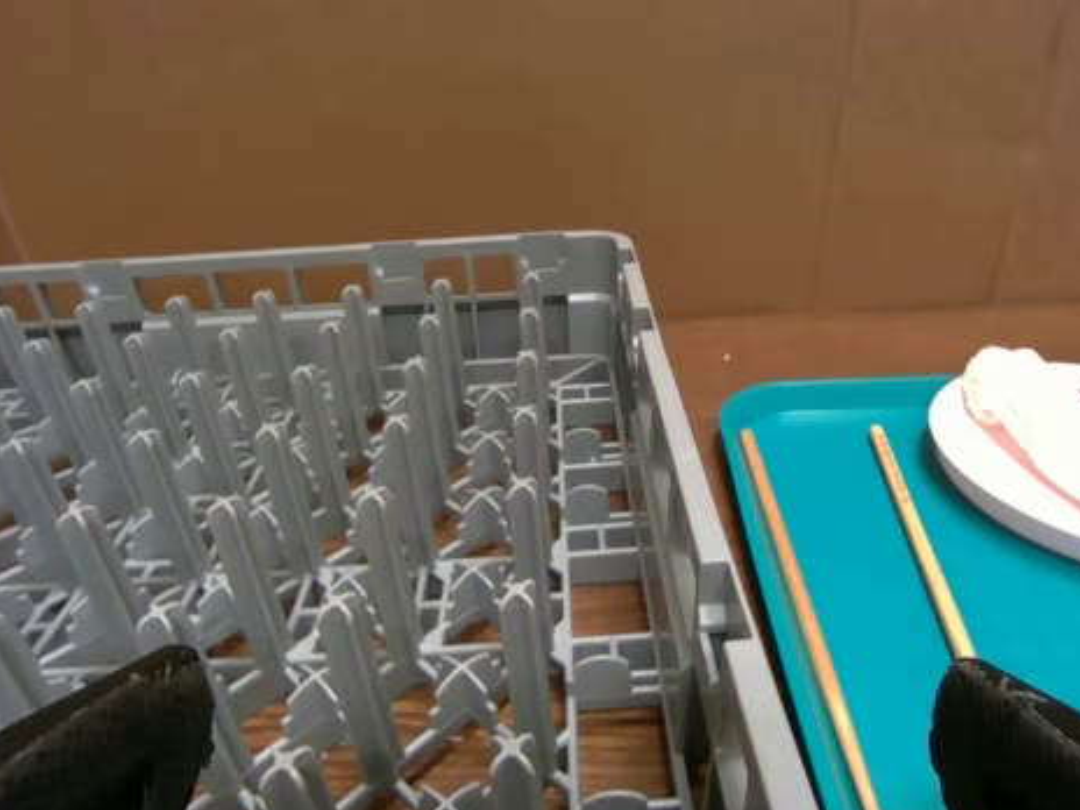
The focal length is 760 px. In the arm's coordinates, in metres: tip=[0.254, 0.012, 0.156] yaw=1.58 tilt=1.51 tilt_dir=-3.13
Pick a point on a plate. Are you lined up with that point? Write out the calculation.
Plate: pixel (1013, 487)
Where the gripper would land, going straight down: below the picture
Offset right in the picture ≈ 0.206 m
Offset up in the picture ≈ 0.231 m
Picture right, in the arm's axes = (cos(yaw), sin(yaw)) = (cos(1.58), sin(1.58)) = (-0.009, 1.000)
Picture up, in the arm's axes = (-sin(yaw), cos(yaw)) = (-1.000, -0.009)
Move = offset right × picture right + offset up × picture up = 0.206 × (-0.009, 1.000) + 0.231 × (-1.000, -0.009) = (-0.233, 0.204) m
New position = tip + move = (0.254, 0.012) + (-0.233, 0.204) = (0.021, 0.216) m
Distance to move = √((-0.233)² + 0.204²) = 0.310 m
Lined up (within 0.02 m)? 0.310 ≥ 0.02, so no
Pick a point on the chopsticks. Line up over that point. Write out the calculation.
Chopsticks: pixel (811, 629)
Where the gripper would land, going straight down: below the picture
Offset right in the picture ≈ 0.095 m
Offset up in the picture ≈ 0.167 m
Picture right, in the arm's axes = (cos(yaw), sin(yaw)) = (cos(1.58), sin(1.58)) = (-0.009, 1.000)
Picture up, in the arm's axes = (-sin(yaw), cos(yaw)) = (-1.000, -0.009)
Move = offset right × picture right + offset up × picture up = 0.095 × (-0.009, 1.000) + 0.167 × (-1.000, -0.009) = (-0.168, 0.093) m
New position = tip + move = (0.254, 0.012) + (-0.168, 0.093) = (0.086, 0.105) m
Distance to move = √((-0.168)² + 0.093²) = 0.192 m
Lined up already (within 0.02 m)? 0.192 ≥ 0.02, so no
